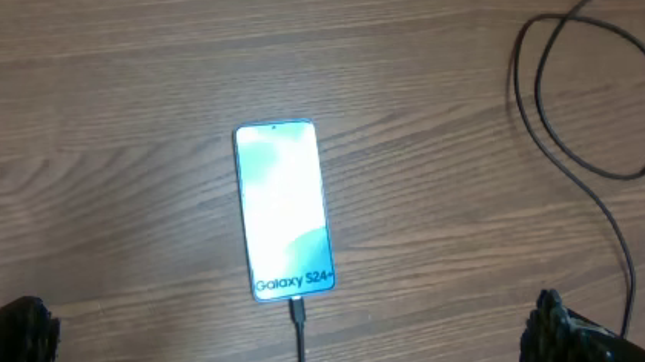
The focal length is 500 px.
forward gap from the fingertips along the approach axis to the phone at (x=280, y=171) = 33.3 cm
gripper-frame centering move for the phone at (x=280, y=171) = 1.5 cm left, 14.7 cm down
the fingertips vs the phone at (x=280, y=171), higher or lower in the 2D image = lower
